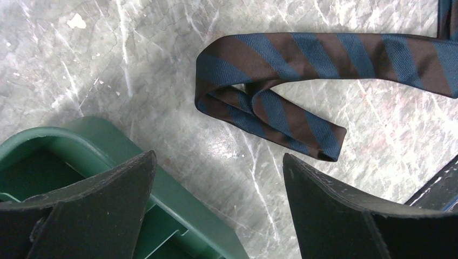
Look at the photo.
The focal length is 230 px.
How far in the gripper's pointing direction does the green divided tray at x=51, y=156 lie beyond the fingertips (cm)? Say it as you would aloud.
two centimetres
Align with the green divided tray: left or right?
left
